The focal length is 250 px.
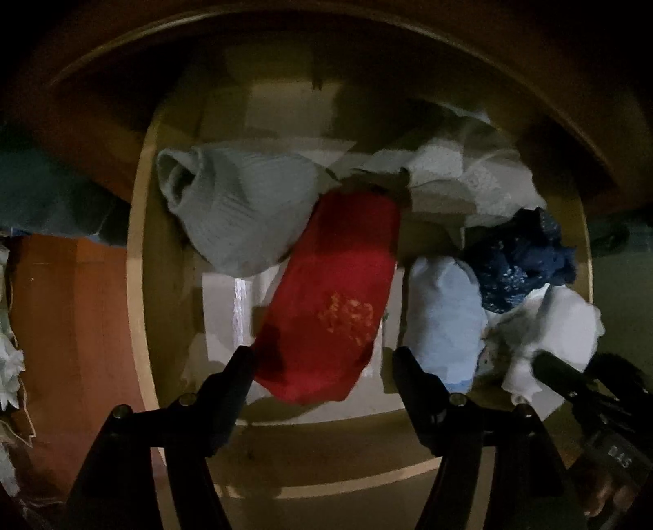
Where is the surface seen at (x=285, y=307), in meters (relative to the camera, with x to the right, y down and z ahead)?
(-0.021, 0.015, 0.138)

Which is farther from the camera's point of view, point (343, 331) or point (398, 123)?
point (398, 123)

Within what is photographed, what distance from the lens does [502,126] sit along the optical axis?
0.643ft

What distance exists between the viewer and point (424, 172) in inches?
5.13

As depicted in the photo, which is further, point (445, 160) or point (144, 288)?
point (445, 160)

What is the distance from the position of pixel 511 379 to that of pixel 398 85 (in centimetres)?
26.4

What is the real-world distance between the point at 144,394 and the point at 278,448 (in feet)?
0.293

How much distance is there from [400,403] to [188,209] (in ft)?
0.654

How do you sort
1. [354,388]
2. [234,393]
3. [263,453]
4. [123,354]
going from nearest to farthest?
[234,393] < [263,453] < [354,388] < [123,354]

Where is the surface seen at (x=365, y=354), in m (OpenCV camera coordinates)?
(0.024, 0.042, 0.137)

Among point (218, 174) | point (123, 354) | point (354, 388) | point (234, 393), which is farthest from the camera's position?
point (123, 354)

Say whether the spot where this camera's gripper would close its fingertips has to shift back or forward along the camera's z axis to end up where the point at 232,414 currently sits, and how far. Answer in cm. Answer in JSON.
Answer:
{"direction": "back", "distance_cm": 5.2}

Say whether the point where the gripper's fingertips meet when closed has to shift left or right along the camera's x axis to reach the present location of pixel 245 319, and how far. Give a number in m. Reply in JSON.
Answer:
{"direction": "left", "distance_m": 0.053}

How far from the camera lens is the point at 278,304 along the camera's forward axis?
0.461ft

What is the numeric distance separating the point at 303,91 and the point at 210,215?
0.149 m

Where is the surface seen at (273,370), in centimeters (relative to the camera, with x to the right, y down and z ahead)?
(-2.6, 4.9, 12.7)

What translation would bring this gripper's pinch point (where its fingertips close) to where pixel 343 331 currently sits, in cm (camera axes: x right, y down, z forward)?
(1.2, -0.7, 0.1)

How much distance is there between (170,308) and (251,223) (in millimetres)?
66

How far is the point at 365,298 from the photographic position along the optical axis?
0.445ft

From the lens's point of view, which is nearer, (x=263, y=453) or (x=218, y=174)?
(x=218, y=174)

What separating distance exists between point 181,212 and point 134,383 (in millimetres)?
497

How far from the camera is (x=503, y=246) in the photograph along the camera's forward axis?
119 millimetres

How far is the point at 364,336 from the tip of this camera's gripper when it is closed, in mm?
24

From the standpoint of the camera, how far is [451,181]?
140 mm

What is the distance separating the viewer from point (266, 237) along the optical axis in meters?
0.132

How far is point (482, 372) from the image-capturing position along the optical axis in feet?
0.633

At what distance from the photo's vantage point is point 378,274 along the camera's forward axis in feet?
0.457
